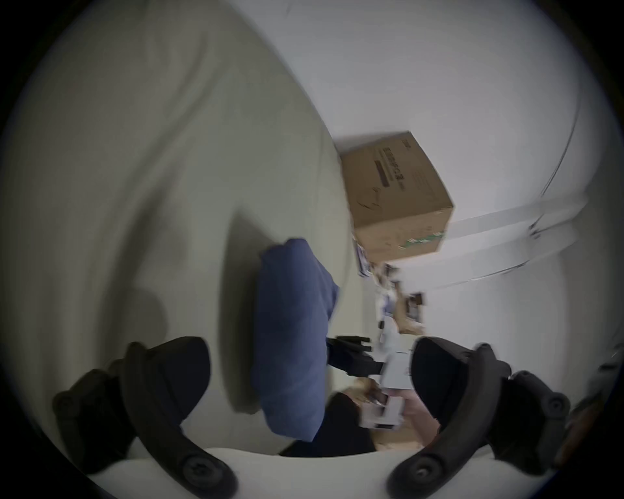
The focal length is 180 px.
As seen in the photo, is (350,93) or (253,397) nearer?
(253,397)

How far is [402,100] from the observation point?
2.336 feet

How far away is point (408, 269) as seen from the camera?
2.877 metres

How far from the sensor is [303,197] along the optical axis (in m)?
0.370

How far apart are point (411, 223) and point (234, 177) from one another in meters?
0.802

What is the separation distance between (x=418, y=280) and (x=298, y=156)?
3.077m

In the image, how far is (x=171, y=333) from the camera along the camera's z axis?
3.69 inches

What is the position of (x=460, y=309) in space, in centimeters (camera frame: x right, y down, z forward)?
(255.1, 102.5, 239.9)

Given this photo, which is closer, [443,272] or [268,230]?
[268,230]

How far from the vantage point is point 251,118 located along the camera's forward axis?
0.762 ft

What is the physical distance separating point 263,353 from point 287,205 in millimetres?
225

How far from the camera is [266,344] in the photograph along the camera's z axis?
145 mm

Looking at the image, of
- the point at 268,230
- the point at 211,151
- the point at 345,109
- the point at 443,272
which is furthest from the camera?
the point at 443,272

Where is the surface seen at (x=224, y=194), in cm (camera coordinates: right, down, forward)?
(-9.0, -5.8, 17.0)

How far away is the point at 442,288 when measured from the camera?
2.661 metres

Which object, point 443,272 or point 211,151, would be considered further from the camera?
point 443,272

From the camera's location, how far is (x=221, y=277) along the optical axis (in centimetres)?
15.0

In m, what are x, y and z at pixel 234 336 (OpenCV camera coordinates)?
(-0.071, 0.079, 0.148)

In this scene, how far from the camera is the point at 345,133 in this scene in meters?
0.959

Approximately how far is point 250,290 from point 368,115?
1.108 m

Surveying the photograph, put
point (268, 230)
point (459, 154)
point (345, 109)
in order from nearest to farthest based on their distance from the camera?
1. point (268, 230)
2. point (345, 109)
3. point (459, 154)

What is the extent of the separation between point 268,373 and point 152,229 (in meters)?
0.146

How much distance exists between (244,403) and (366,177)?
3.327 ft
